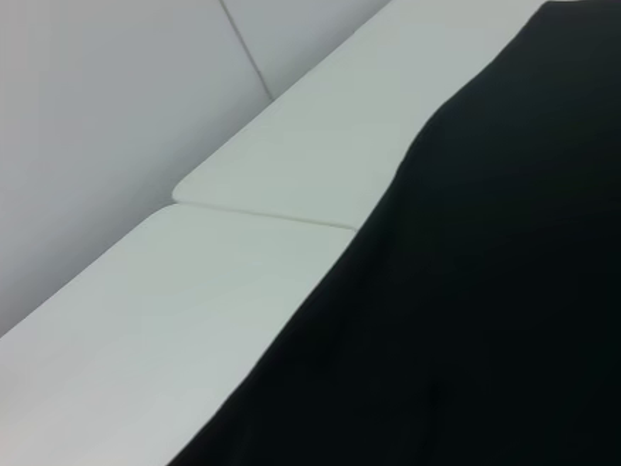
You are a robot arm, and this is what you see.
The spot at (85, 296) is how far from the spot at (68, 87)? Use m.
~0.204 meters.
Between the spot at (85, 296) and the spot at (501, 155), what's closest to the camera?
The spot at (501, 155).
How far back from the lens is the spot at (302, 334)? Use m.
~0.520 meters.
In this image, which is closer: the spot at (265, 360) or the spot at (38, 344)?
The spot at (265, 360).
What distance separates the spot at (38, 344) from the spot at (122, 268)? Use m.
~0.095 meters.
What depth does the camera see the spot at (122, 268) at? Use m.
~0.727 meters.
